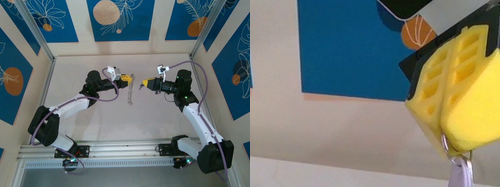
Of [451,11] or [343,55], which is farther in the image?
[343,55]

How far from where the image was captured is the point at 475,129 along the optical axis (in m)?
0.131

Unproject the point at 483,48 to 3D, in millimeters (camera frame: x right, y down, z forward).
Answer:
(45, -18, 147)

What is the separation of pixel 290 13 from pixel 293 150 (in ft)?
0.973

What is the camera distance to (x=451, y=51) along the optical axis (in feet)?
0.554

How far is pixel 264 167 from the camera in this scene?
2.194 ft

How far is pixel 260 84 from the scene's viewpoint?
0.726 meters

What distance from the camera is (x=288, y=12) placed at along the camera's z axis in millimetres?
666

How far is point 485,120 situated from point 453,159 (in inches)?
0.76

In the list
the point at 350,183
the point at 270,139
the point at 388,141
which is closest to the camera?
the point at 350,183

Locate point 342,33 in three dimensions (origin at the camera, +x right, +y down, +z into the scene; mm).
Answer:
(-62, -113, 662)

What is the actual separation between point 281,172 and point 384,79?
269 mm

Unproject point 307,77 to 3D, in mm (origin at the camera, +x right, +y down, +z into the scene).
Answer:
(-136, -32, 702)

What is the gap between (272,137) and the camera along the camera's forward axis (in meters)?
0.763

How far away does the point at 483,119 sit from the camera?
13.1cm

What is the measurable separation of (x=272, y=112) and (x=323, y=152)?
140 mm

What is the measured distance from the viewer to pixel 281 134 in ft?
2.482

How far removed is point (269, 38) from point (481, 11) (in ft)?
1.890

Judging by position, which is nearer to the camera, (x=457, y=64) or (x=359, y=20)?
(x=457, y=64)

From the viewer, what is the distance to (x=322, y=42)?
2.210 feet

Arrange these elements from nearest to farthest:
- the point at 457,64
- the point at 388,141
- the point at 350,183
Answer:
1. the point at 457,64
2. the point at 350,183
3. the point at 388,141

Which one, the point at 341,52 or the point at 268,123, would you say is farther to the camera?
the point at 268,123

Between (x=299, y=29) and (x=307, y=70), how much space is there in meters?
0.080
